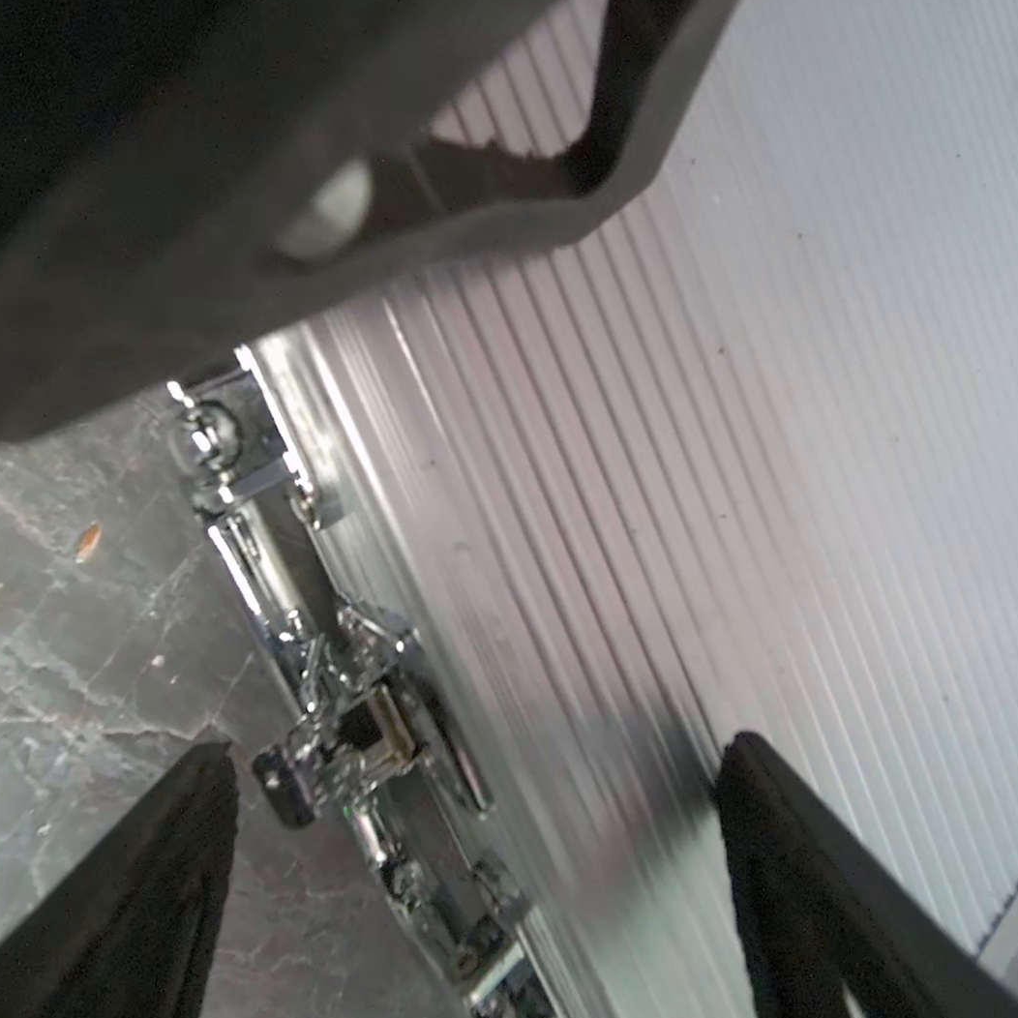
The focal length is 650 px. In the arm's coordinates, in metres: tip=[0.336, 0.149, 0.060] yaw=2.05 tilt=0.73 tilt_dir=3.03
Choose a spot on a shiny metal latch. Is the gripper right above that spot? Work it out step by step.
Shiny metal latch: pixel (370, 756)
Going straight down, the gripper lands at: (471, 797)
Error right in the picture ≈ -0.012 m
Error up in the picture ≈ 0.004 m
Picture right, in the arm's axes = (cos(yaw), sin(yaw)) = (cos(2.05), sin(2.05)) = (-0.461, 0.887)
Picture up, in the arm's axes = (-sin(yaw), cos(yaw)) = (-0.887, -0.461)
Move = error right · picture right + error up · picture up = -0.012 · (-0.461, 0.887) + 0.004 · (-0.887, -0.461) = (0.002, -0.012) m
Goal = tip + move = (0.336, 0.149) + (0.002, -0.012) = (0.338, 0.137) m
Distance to move = √(0.002² + (-0.012)²) = 0.012 m
Lined up (within 0.02 m)? 0.012 < 0.02, so yes
